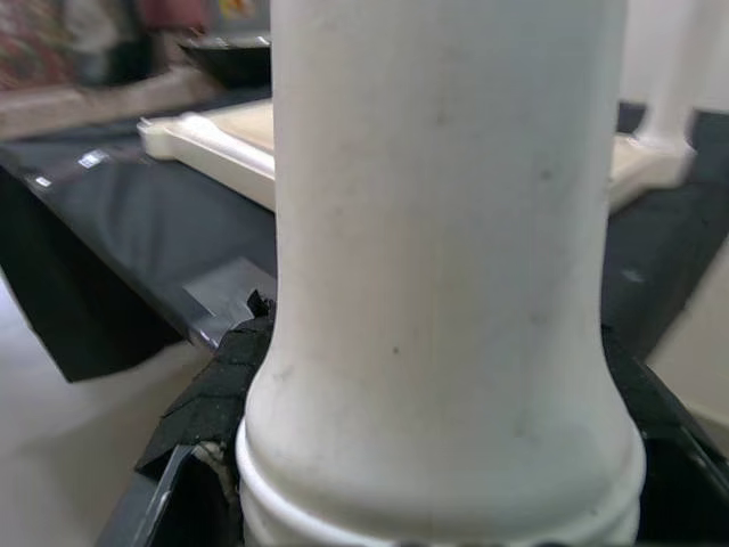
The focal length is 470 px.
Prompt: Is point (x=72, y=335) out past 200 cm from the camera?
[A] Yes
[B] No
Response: B

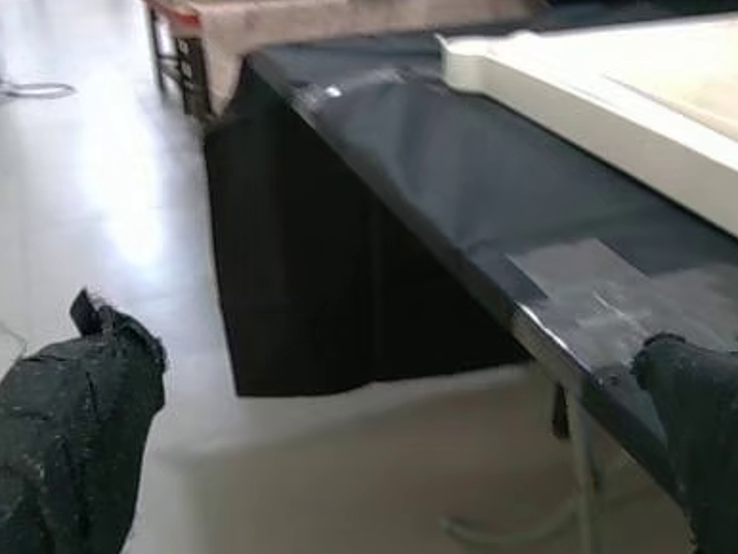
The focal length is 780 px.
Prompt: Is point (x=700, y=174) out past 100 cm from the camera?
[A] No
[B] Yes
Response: A

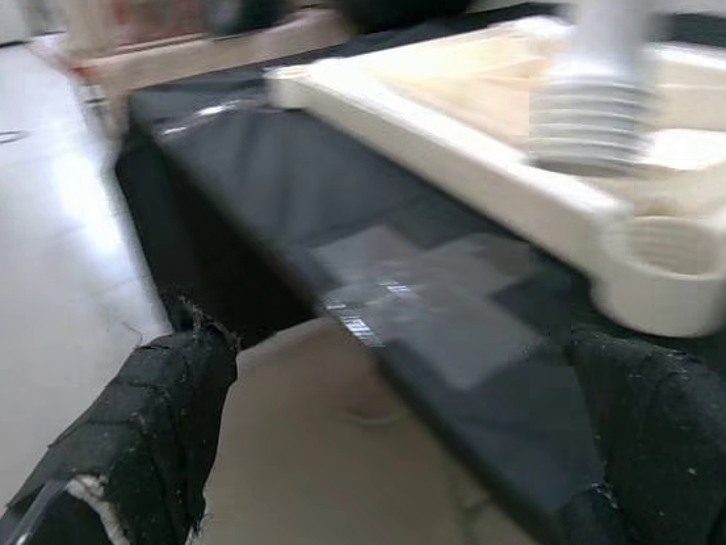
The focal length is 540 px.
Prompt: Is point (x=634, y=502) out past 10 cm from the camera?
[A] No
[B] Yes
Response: A

